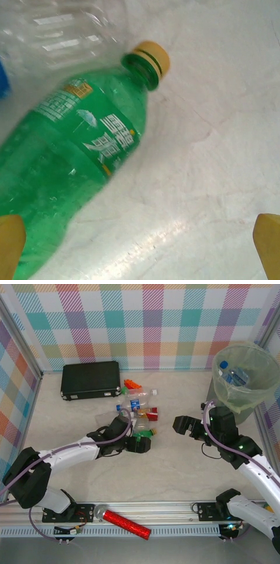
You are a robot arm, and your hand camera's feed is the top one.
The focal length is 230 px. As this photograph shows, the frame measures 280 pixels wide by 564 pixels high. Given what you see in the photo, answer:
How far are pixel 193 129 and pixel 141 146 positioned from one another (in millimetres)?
55

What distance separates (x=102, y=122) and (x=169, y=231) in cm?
11.9

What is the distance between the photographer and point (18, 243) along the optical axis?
0.287 feet

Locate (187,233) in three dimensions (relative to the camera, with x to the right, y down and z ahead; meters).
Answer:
(0.041, 0.079, 0.195)

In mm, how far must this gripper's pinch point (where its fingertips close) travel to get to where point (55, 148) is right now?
51

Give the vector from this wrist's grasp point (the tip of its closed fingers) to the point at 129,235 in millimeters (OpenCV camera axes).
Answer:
(-7, 37, 82)

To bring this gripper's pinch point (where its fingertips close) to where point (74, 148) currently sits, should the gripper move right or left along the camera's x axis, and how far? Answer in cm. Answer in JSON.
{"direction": "left", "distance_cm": 3.0}

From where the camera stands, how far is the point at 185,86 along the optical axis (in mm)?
214

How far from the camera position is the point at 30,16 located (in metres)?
0.108

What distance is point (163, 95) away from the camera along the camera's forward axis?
7.97 inches

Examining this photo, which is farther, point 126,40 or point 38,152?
point 126,40

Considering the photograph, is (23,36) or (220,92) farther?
(220,92)

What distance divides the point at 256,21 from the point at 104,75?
0.232m

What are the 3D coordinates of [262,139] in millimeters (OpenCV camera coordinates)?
(131, -1, 247)

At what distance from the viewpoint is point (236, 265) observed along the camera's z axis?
21.2cm

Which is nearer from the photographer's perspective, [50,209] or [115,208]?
[50,209]

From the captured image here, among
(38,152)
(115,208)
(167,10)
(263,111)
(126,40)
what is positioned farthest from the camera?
(263,111)

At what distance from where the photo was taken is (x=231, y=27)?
0.250m

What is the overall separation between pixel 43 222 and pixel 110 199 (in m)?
0.069

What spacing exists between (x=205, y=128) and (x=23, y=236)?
0.173 m

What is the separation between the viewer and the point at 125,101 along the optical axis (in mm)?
131

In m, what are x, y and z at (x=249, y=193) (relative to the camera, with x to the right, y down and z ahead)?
(0.109, 0.053, 0.229)

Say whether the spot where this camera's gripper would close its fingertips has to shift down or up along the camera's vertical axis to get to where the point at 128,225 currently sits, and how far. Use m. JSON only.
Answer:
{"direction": "down", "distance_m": 0.030}

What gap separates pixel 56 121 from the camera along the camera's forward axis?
0.105m

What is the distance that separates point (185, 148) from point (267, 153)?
107 mm

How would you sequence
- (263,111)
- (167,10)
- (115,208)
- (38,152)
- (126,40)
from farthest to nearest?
1. (263,111)
2. (167,10)
3. (126,40)
4. (115,208)
5. (38,152)

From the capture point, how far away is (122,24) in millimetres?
195
